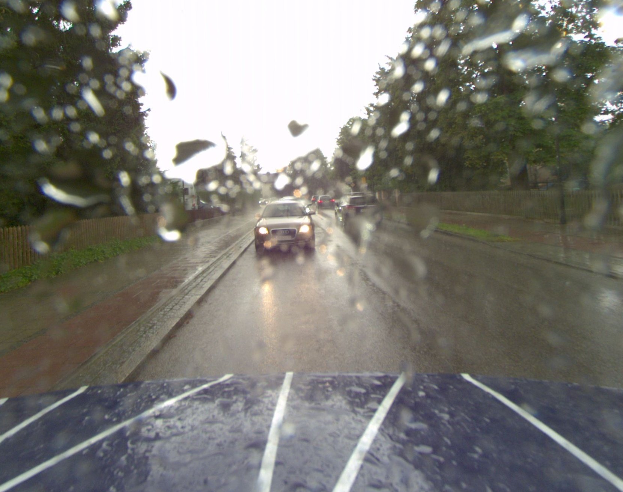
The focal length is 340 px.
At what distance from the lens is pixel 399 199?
2686 cm

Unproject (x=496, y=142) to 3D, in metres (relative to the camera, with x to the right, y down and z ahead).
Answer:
(8.33, -4.72, 15.61)

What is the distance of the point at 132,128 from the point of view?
25.2 ft

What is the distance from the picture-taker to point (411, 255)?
8985mm

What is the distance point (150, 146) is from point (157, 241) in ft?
13.2

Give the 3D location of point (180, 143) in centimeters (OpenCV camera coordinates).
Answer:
(-606, -471, 1495)

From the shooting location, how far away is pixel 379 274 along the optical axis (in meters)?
7.15

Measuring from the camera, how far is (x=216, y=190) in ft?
104

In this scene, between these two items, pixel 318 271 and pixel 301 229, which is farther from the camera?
pixel 301 229

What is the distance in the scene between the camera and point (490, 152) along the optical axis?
1545cm

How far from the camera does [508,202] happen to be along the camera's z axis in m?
14.0

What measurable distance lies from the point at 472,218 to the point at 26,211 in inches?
650

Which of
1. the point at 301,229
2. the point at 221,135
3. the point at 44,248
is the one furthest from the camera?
the point at 221,135

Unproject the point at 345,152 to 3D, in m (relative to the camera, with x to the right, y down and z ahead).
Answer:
(4.26, -12.01, 42.85)

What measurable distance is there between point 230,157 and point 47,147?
101ft

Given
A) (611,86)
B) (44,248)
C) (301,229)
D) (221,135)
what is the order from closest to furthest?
(44,248), (301,229), (611,86), (221,135)

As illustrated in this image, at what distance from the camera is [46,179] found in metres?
6.76

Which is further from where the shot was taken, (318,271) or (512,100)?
(512,100)

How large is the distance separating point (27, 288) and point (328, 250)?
706 centimetres

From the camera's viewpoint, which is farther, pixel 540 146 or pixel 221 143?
pixel 221 143

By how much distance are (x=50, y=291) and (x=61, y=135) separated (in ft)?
11.6

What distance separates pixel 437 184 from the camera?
830 inches

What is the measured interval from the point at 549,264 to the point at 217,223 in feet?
60.1
